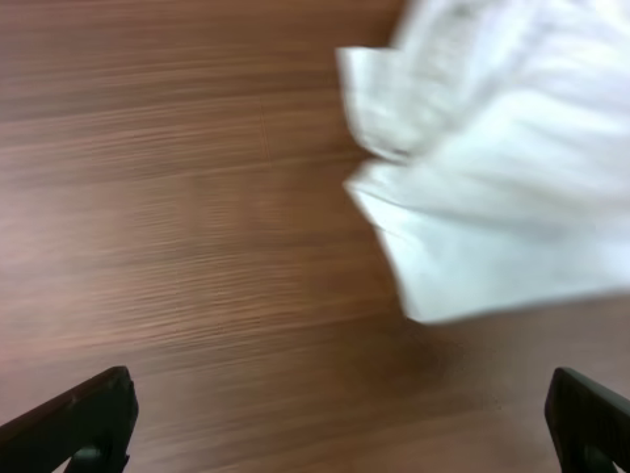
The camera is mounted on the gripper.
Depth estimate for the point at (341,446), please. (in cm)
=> 28.2 centimeters
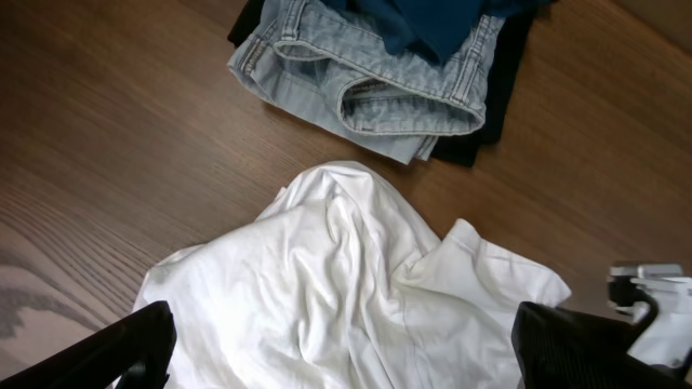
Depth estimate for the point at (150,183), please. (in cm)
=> 34.8 centimeters
